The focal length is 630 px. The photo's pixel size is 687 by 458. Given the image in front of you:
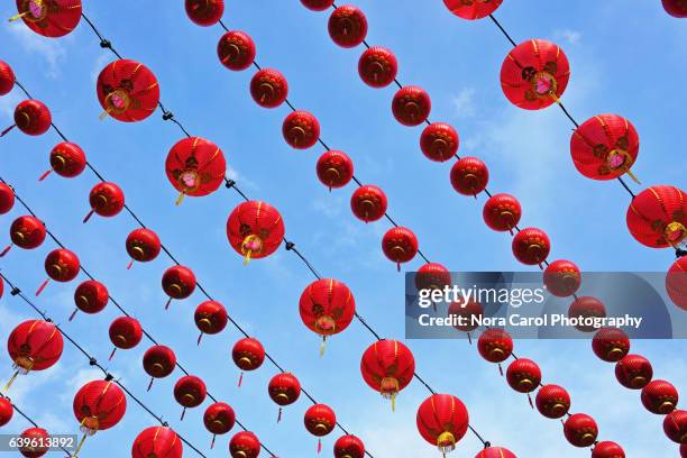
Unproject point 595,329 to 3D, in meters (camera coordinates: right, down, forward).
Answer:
(2.99, 1.19, 7.43)

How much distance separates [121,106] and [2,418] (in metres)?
4.90

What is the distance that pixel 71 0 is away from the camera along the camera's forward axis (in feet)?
19.7

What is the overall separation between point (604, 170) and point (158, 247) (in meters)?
5.57

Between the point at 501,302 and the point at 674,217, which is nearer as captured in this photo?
the point at 674,217

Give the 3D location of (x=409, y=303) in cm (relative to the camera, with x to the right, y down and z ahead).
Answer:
(80, 91, 765)

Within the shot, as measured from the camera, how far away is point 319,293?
671 cm

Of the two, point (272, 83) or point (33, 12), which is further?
point (272, 83)

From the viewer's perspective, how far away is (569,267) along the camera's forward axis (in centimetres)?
713

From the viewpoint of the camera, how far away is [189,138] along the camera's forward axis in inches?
264

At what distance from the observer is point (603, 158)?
5.78m

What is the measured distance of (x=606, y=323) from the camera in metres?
7.46

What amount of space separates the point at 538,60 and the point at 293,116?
9.60 ft

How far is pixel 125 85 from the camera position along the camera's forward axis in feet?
21.1

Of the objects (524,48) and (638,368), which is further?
(638,368)

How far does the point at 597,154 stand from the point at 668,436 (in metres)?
4.55

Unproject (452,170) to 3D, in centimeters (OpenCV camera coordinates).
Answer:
(132, -71, 756)

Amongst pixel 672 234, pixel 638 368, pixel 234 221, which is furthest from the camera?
pixel 638 368

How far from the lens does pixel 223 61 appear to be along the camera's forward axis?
282 inches

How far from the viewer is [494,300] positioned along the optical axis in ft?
25.5

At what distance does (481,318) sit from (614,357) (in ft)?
5.52

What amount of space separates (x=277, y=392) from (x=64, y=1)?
18.3 feet

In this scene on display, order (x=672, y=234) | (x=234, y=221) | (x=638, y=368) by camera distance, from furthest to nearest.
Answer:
(x=638, y=368) → (x=234, y=221) → (x=672, y=234)
